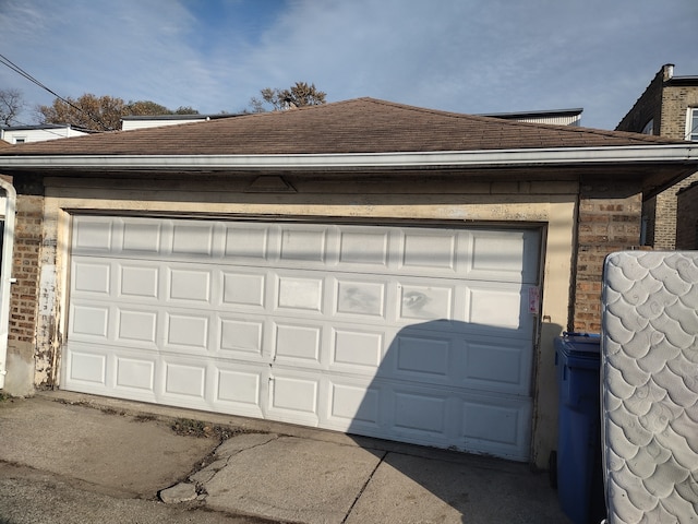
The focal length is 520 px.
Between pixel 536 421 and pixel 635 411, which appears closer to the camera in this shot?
pixel 635 411

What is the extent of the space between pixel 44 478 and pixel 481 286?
4.13 meters

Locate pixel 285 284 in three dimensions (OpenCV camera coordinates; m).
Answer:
(-0.69, 0.24, 5.64)

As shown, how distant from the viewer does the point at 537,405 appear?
474cm

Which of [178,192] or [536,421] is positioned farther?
[178,192]

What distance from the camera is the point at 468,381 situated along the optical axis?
16.5 feet

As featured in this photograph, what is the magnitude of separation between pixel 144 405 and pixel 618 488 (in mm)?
4957

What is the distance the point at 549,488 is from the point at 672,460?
1.70m

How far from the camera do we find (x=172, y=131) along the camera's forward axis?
6.79 meters

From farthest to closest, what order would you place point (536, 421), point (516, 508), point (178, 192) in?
point (178, 192)
point (536, 421)
point (516, 508)

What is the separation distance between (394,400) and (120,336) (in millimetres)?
3330

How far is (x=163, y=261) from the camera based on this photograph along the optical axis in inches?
238

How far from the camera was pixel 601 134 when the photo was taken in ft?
15.2

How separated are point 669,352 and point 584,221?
190 centimetres

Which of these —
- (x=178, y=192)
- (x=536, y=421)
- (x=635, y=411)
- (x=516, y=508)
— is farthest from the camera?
(x=178, y=192)

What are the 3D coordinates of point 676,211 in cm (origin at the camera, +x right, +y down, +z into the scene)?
(1088, -168, 1734)

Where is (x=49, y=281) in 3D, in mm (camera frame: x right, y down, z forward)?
(-3587, 229, 6262)

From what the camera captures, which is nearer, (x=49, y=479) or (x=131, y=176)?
(x=49, y=479)

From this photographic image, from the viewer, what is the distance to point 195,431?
5.40m

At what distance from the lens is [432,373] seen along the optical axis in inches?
203

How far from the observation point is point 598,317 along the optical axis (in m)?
4.59

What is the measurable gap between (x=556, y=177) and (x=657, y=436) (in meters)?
2.50

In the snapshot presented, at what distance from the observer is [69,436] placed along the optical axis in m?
5.13
